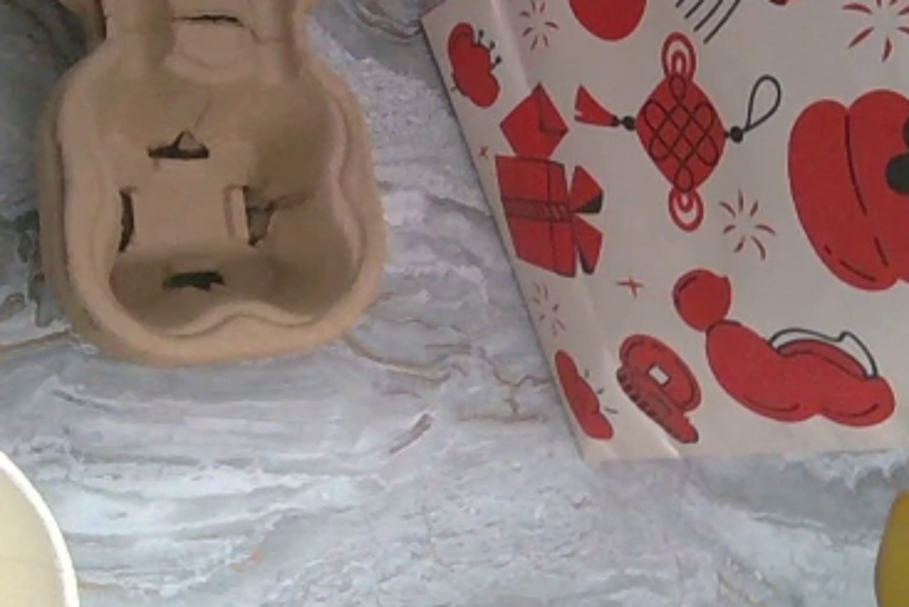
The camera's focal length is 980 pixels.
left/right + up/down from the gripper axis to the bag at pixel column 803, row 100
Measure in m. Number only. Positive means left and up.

(-0.122, -0.028)

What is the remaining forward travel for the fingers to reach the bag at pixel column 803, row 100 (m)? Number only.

0.199

